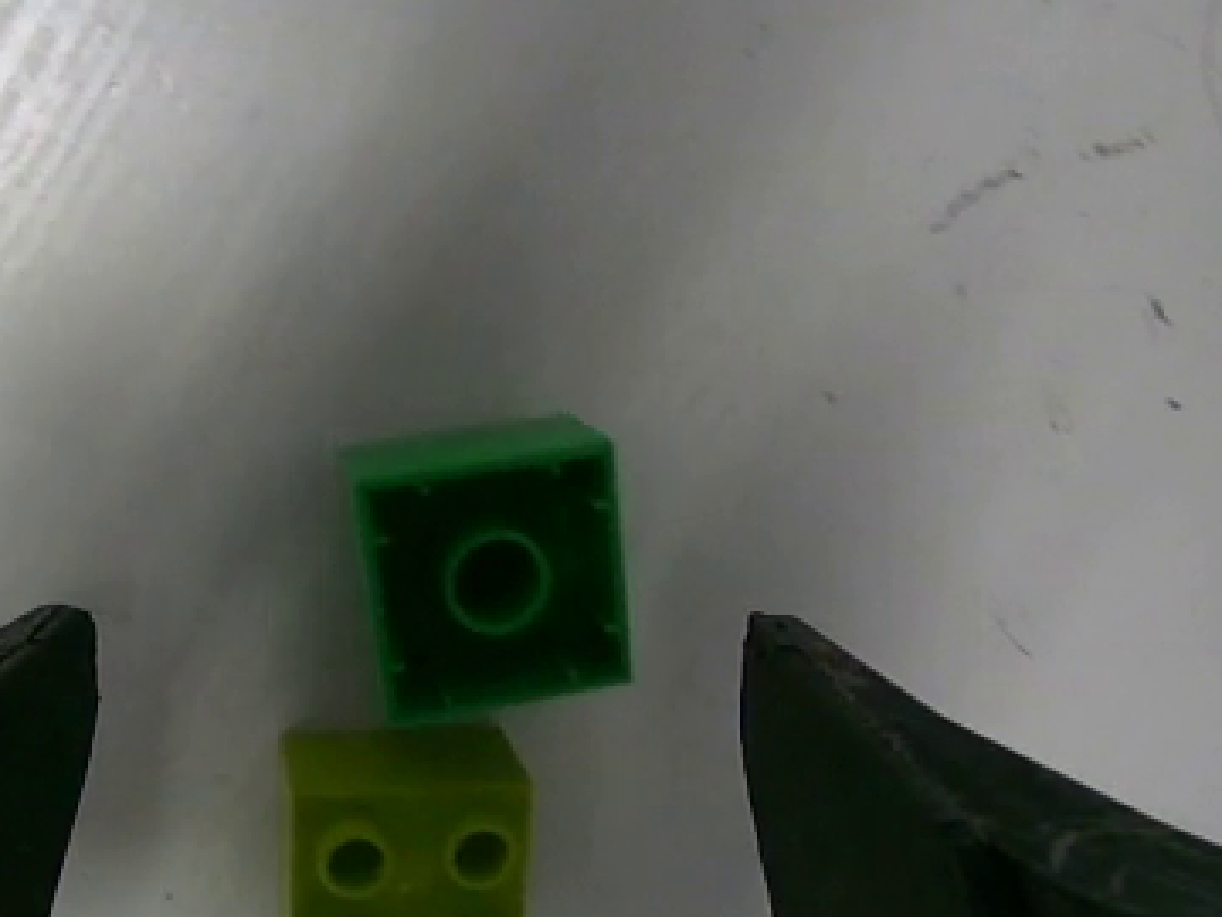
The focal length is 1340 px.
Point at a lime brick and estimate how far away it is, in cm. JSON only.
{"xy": [405, 860], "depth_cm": 16.9}
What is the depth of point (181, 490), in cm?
17.2
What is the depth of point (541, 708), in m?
0.190
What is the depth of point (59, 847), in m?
0.138
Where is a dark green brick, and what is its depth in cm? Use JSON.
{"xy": [487, 568], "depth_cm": 16.3}
